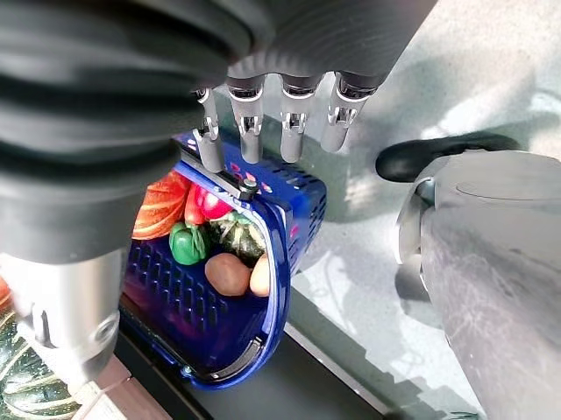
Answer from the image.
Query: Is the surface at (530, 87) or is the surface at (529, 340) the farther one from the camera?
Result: The surface at (530, 87), it's more distant.
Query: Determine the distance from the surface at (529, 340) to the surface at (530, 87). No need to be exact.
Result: Close to 53 centimetres.
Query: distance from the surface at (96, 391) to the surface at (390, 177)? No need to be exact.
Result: Around 57 centimetres, point to point.
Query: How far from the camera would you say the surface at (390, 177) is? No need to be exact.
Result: About 53 centimetres.
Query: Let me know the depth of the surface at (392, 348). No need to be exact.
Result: 70 centimetres or so.
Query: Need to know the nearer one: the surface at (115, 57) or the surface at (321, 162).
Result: That would be the surface at (115, 57).
